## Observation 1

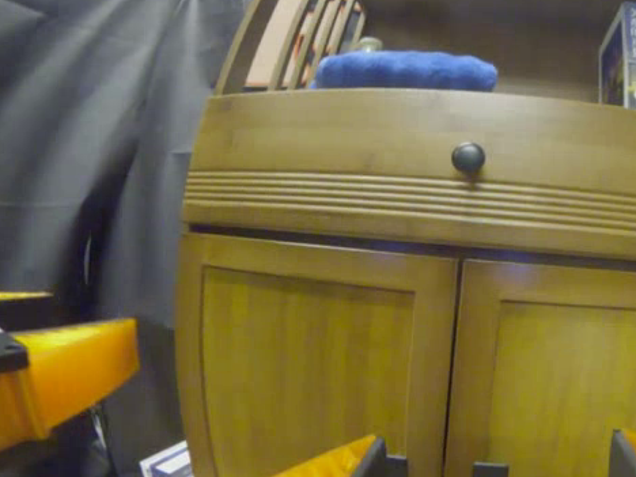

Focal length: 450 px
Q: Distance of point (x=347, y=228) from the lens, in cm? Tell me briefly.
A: 33.2cm.
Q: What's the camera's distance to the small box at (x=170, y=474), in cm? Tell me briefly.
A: Close to 40.3cm.
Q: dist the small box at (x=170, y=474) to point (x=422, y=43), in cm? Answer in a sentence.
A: That's roughly 86.5cm.
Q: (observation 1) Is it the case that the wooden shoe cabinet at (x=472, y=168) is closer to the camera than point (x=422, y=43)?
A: yes
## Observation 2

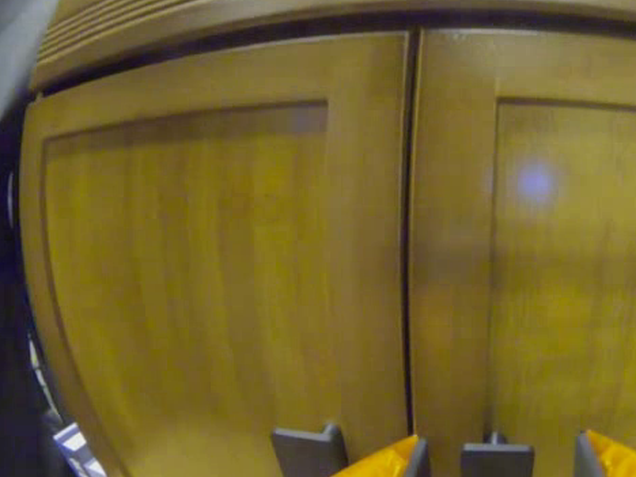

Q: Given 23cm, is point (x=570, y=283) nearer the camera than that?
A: yes
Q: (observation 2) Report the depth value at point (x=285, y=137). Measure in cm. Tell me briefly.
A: Around 16.6cm.
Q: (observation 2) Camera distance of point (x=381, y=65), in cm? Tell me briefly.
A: Roughly 14.9cm from the viewpoint.
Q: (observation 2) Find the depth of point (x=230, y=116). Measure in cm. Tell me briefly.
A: Maybe 17.4cm.
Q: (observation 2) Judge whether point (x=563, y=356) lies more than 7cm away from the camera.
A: yes
